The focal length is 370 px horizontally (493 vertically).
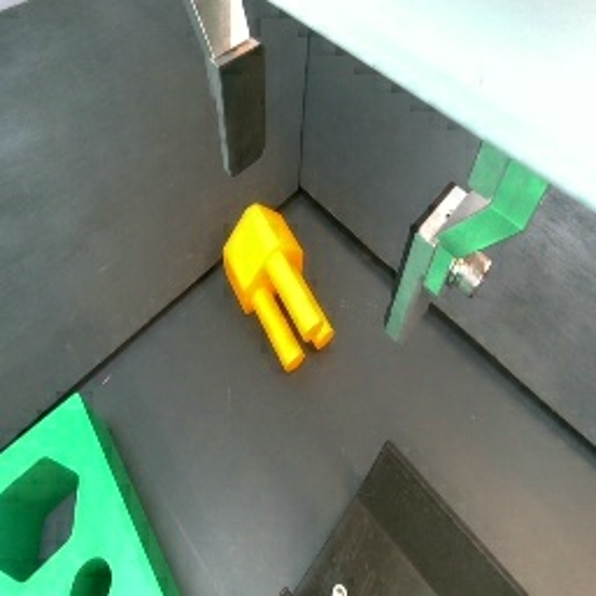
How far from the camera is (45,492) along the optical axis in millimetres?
250

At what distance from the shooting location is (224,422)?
0.296 metres

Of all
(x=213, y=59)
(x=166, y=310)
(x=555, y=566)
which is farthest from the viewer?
(x=166, y=310)

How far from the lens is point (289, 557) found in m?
0.251

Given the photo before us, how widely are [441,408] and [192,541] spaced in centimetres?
20.8

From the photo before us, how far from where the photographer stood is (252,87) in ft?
0.494

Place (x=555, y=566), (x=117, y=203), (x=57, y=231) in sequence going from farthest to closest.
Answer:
(x=117, y=203) > (x=57, y=231) > (x=555, y=566)

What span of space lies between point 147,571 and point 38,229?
0.697ft

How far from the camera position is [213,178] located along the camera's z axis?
35.5cm

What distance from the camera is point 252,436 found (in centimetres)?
29.0

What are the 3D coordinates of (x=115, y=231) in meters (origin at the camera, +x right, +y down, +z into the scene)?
(-0.151, -0.045, 0.312)

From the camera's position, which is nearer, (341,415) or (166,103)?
(341,415)

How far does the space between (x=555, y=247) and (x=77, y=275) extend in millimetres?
388

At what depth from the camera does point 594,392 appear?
0.275 m

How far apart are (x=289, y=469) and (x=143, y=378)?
139 mm

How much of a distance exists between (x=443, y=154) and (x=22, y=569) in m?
0.396

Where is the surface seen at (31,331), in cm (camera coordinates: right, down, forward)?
(-20.5, 1.9, 28.5)

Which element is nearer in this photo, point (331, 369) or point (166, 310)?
point (331, 369)

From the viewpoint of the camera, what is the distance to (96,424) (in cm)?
26.0

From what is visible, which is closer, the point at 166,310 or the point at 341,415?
the point at 341,415

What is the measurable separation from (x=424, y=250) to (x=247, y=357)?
22.7 centimetres

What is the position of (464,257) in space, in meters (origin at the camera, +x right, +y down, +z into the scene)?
(0.055, -0.010, 0.115)

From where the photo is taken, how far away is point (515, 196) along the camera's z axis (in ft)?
0.308
